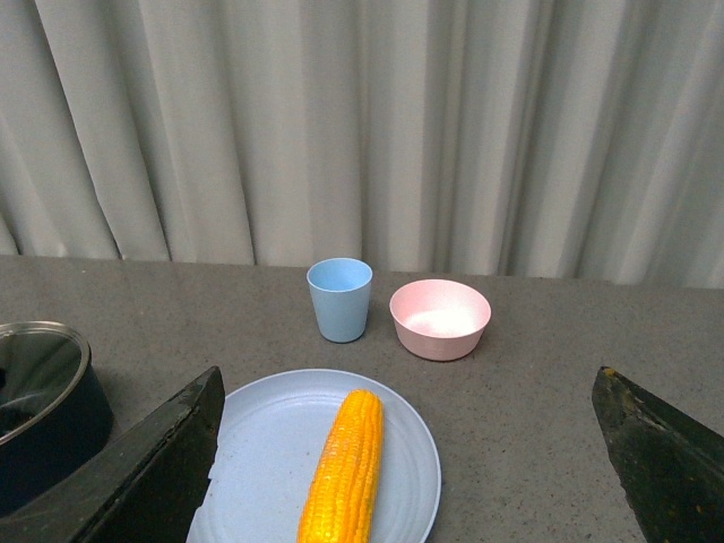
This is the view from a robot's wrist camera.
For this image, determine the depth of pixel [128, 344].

Approximately 560mm

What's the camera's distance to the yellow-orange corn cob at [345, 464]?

Approximately 346mm

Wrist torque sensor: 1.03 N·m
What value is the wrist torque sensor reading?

1.03 N·m

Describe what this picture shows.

A tabletop in front of a pale curtain holds a plate with yellow-orange corn, a blue cup, a pink bowl and a dark pot with a glass lid, with dark gripper fingers at the edges.

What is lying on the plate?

A corn cob is lying on the plate.

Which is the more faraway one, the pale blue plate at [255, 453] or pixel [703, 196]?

Pixel [703, 196]

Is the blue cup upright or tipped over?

Upright

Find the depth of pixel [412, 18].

Approximately 531mm

